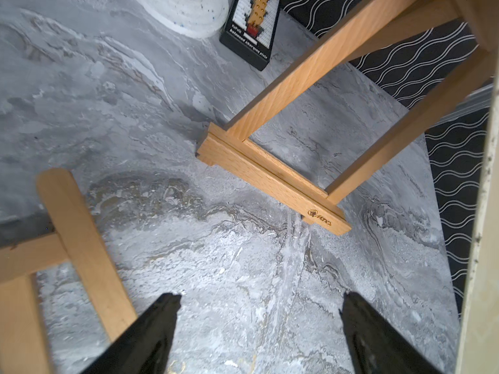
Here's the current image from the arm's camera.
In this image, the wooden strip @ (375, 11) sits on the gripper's right.
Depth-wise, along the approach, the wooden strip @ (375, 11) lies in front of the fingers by 112 mm.
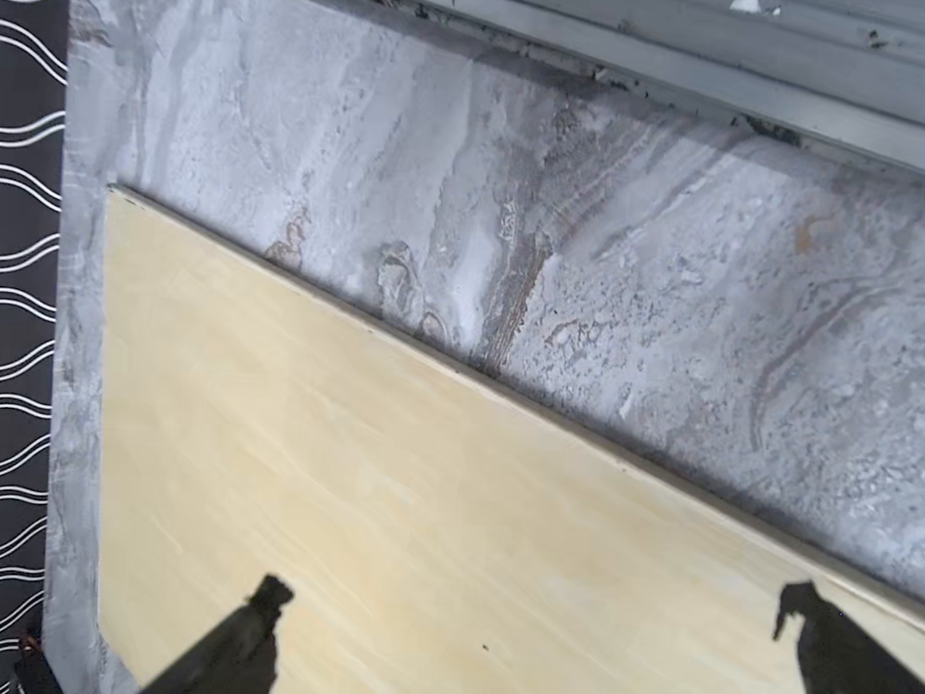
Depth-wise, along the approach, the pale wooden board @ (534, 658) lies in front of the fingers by 62 mm.
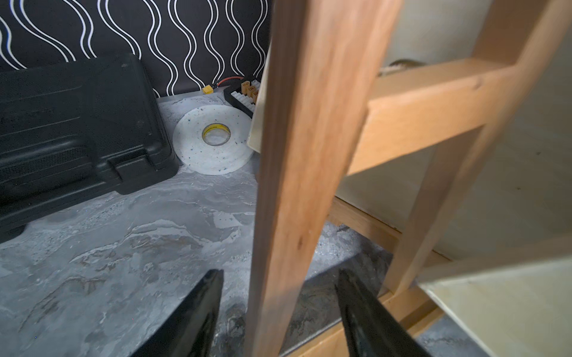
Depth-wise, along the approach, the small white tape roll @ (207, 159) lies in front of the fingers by 191 mm.
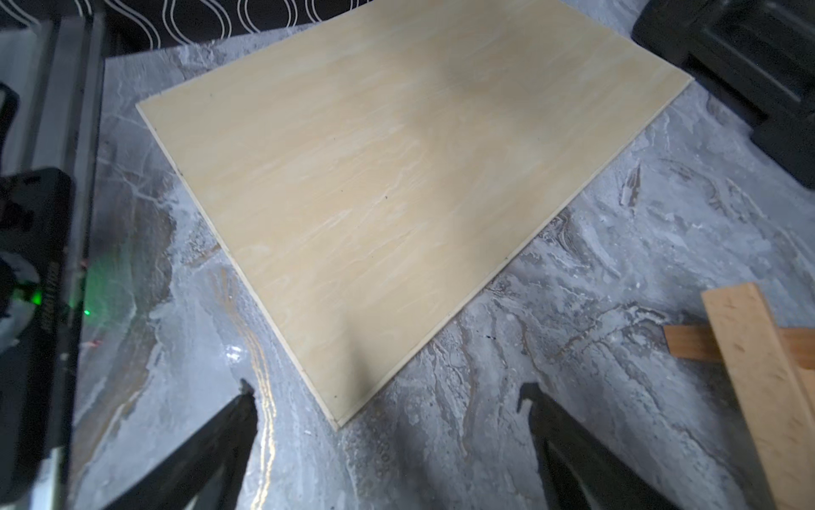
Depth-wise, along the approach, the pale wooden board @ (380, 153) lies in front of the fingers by 184 mm.
